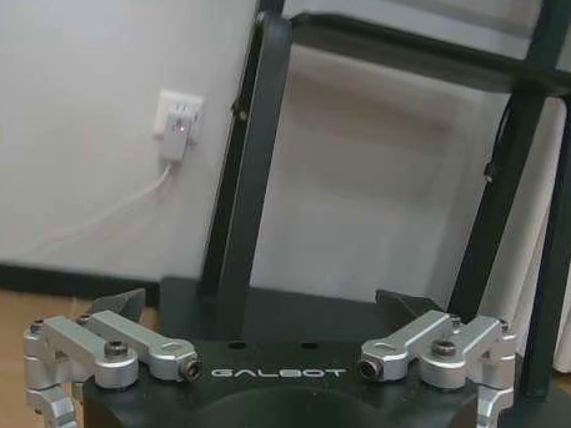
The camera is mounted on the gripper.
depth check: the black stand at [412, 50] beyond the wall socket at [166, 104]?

No.

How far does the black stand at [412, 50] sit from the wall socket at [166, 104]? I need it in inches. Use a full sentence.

Measured in 3D, the distance from the wall socket at [166, 104] to the black stand at [412, 50] is 17.4 inches.

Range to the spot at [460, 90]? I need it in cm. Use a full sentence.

The spot at [460, 90] lies at roughly 104.8 centimetres from the camera.

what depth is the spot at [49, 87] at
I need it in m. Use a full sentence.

From the viewpoint of this photo, the spot at [49, 87] is 0.823 metres away.

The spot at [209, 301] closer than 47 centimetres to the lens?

No.

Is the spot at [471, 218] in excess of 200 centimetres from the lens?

No.

